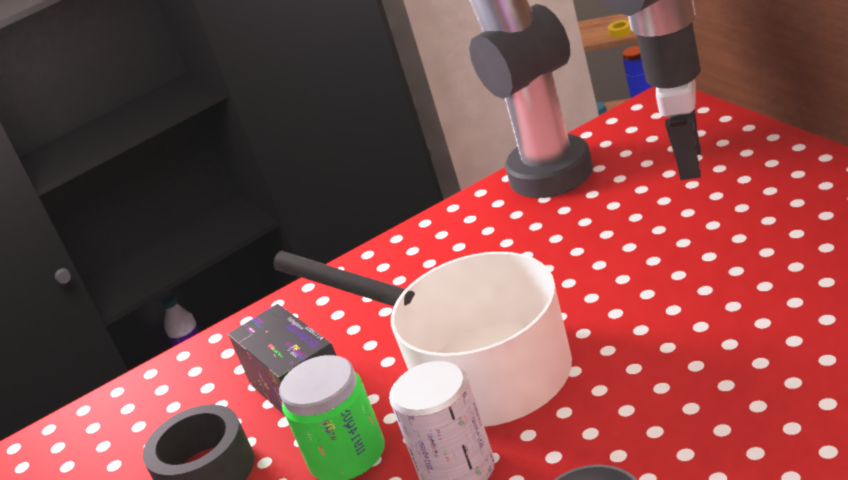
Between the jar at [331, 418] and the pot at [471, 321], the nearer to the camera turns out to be the jar.
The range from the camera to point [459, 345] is 1.33 meters.
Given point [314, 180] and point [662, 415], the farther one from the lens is point [314, 180].
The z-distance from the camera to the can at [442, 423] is 1.09 meters.
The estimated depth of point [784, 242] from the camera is 1.33 meters.
